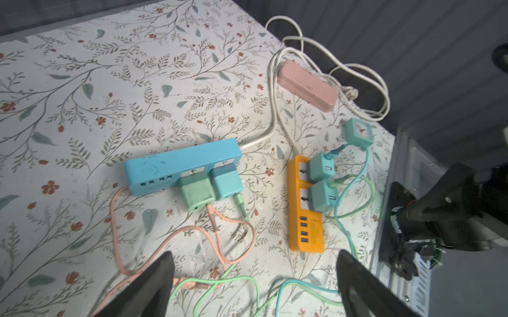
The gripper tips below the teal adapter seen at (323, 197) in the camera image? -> Yes
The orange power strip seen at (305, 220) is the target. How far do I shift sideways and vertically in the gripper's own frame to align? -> Right by 8.6 cm; down by 13.1 cm
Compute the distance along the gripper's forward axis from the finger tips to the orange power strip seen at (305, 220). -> 15.6 cm
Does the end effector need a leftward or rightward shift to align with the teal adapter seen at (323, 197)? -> Right
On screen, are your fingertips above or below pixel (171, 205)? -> Below
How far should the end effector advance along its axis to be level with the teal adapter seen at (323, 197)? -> 15.8 cm
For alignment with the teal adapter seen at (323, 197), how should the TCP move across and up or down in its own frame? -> Right by 10.8 cm; down by 8.7 cm
